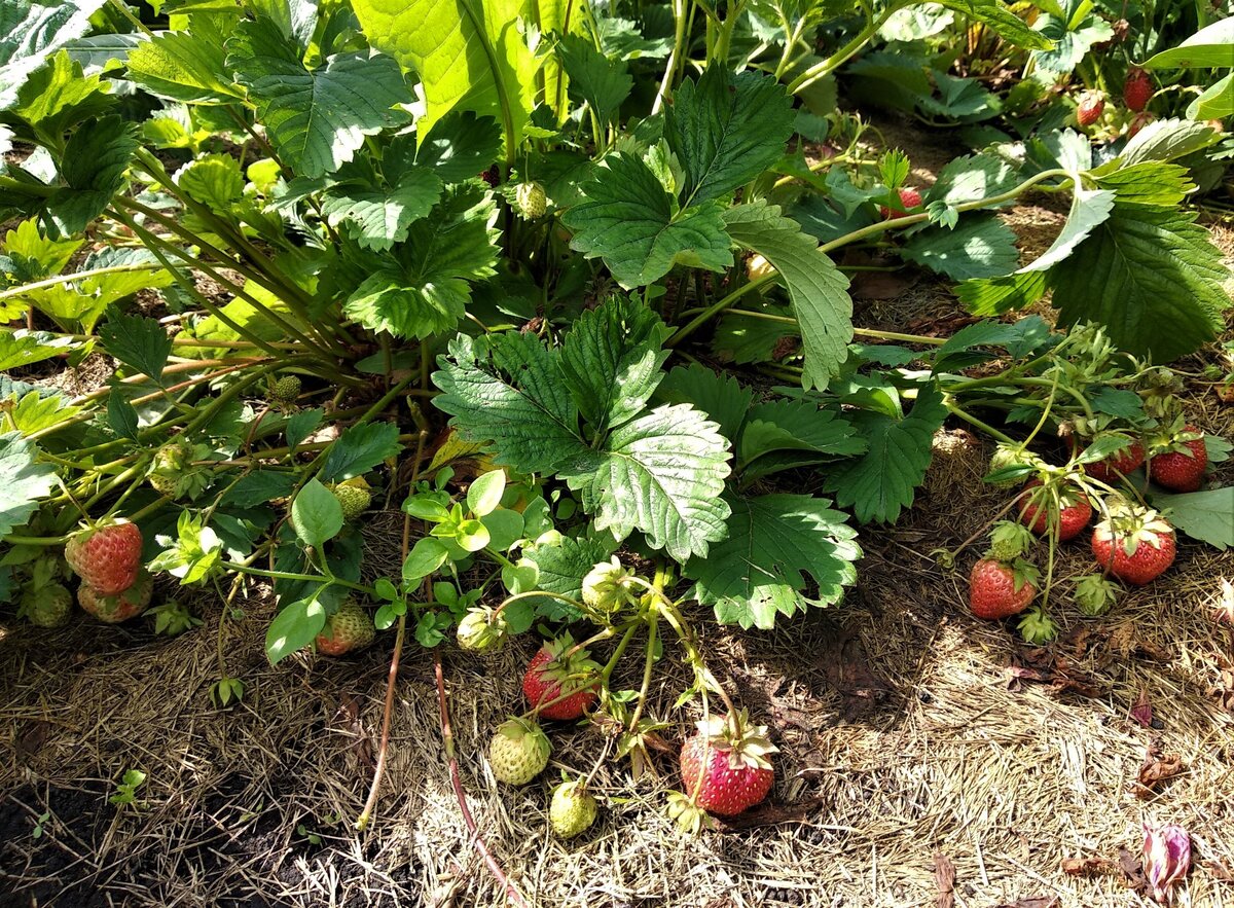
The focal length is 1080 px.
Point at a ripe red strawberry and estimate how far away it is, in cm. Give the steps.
Location: (727, 765)
Endpoints: (715, 812), (742, 710)
Size in pixels = √((742 − 715)² + (812 − 710)²) = 106 px
True size ≈ 3.7 cm
Distance = focal length × true size / size in pixels = 1080 × 3.7 / 106 = 37.7 cm
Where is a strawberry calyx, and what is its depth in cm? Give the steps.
Location: (738, 739)
Endpoints: (699, 720), (770, 761)
Size in pixels = √((770 − 699)² + (761 − 720)²) = 82 px
True size ≈ 2.9 cm
Distance = focal length × true size / size in pixels = 1080 × 2.9 / 82 = 38.2 cm
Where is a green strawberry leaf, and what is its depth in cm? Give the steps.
Location: (801, 285)
Endpoints: (757, 204), (838, 371)
Size in pixels = √((838 − 757)² + (371 − 204)²) = 186 px
True size ≈ 7.1 cm
Distance = focal length × true size / size in pixels = 1080 × 7.1 / 186 = 41.2 cm
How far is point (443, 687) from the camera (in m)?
0.41
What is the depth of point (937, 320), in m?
0.55
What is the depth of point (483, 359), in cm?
42.3
